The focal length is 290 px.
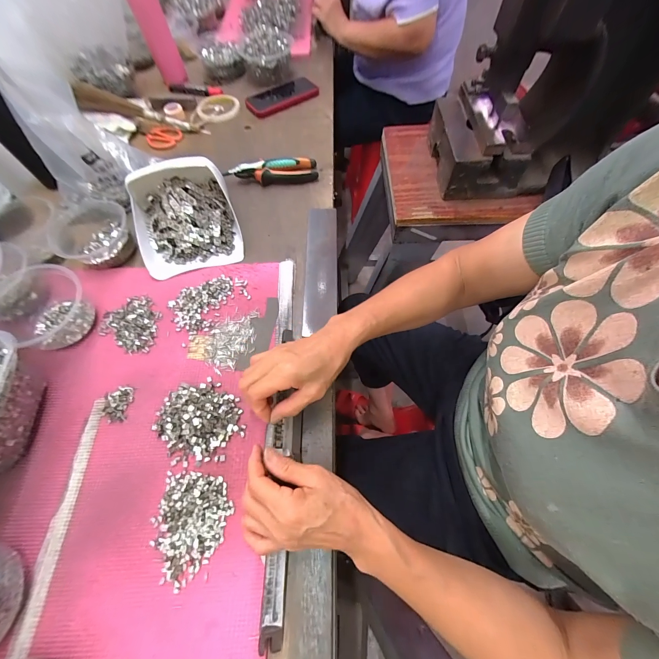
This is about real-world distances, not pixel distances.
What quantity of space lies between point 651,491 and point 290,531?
25.0 cm

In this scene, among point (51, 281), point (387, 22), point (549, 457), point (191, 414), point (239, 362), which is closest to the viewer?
point (549, 457)

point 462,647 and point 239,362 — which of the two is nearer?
point 462,647

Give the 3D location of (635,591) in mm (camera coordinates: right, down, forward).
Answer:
(183, 157, 174)

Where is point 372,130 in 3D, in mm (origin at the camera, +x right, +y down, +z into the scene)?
(150, -698, 1022)

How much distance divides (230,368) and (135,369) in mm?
128

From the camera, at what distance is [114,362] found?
0.392m

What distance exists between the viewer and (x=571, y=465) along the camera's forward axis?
8.61 inches

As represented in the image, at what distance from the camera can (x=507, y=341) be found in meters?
0.301

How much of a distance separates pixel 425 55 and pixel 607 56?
1.974 ft

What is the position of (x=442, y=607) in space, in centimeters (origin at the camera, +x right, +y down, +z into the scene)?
(9.8, 24.1, 25.3)

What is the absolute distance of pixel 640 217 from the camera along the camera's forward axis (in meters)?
0.204

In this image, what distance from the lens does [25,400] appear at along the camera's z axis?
0.339 m

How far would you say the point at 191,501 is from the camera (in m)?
0.309

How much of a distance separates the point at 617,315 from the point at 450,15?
1052 mm

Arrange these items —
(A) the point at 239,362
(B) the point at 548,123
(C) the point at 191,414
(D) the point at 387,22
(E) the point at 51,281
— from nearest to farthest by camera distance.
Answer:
(C) the point at 191,414, (A) the point at 239,362, (E) the point at 51,281, (B) the point at 548,123, (D) the point at 387,22

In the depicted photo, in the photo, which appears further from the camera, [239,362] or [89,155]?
[89,155]

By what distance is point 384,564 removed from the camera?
0.850ft

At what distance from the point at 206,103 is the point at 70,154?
379 millimetres

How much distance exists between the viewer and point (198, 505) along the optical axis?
1.011 ft

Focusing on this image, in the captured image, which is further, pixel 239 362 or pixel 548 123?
pixel 548 123

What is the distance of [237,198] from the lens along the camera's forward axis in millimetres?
536

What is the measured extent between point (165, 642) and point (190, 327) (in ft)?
1.071
